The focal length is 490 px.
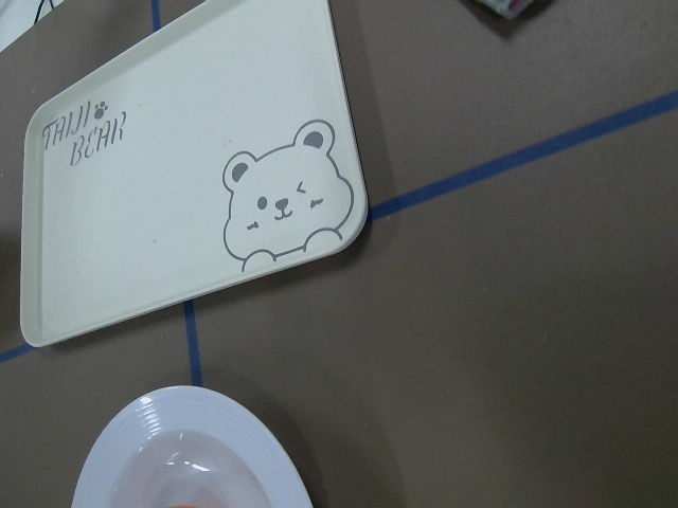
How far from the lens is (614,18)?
0.260 m

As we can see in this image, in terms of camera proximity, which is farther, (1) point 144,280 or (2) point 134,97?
(2) point 134,97

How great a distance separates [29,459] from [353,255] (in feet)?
1.187

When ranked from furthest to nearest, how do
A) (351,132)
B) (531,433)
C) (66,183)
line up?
(66,183) > (351,132) > (531,433)

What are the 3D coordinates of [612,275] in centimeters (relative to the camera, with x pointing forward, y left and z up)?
(24.0, -13.5, -1.2)

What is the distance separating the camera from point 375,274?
0.982 ft

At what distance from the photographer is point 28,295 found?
0.470m

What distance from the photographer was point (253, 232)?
34.8cm

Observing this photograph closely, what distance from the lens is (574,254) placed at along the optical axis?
250 mm

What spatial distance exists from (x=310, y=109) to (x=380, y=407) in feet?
0.668

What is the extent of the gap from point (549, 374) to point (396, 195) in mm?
132

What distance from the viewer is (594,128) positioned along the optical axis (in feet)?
0.842

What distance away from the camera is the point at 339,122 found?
327mm

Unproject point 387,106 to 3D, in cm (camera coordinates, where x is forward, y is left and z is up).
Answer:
(31.7, -3.1, 9.5)

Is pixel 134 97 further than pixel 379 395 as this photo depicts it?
Yes

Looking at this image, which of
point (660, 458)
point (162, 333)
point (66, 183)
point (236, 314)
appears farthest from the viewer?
point (66, 183)

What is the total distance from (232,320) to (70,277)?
0.650 ft

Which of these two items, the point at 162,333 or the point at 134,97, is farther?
the point at 134,97

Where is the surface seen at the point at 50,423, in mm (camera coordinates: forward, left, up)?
(428, 254, -151)

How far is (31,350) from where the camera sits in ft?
1.508

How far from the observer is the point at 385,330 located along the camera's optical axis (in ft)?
0.953

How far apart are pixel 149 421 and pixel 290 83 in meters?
0.258

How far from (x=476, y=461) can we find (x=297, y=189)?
19.9cm
